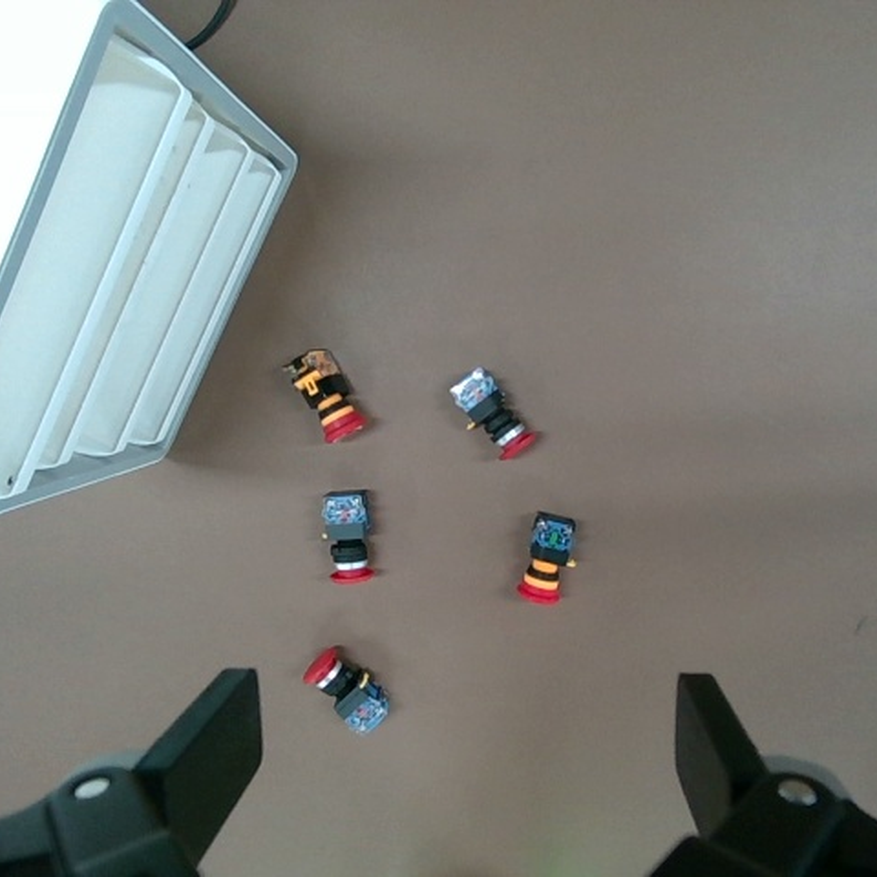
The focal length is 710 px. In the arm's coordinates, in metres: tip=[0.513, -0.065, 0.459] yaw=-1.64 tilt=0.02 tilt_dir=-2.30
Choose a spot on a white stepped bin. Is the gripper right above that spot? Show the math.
White stepped bin: at (95, 295)
Going straight down, the gripper lands at: (493, 464)
Offset right in the image: about -0.217 m
Offset up in the image: about 0.126 m
Image right, in the arm's axes = (cos(yaw), sin(yaw)) = (cos(-1.64), sin(-1.64)) = (-0.069, -0.998)
Image up, in the arm's axes = (-sin(yaw), cos(yaw)) = (0.998, -0.069)
Move = offset right * image right + offset up * image up = -0.217 * (-0.069, -0.998) + 0.126 * (0.998, -0.069) = (0.141, 0.208) m
Target = tip + move = (0.513, -0.065) + (0.141, 0.208) = (0.654, 0.143) m
Length of the move = sqrt(0.141^2 + 0.208^2) = 0.251 m
Lined up (within 0.02 m)? 0.251 >= 0.02, so no
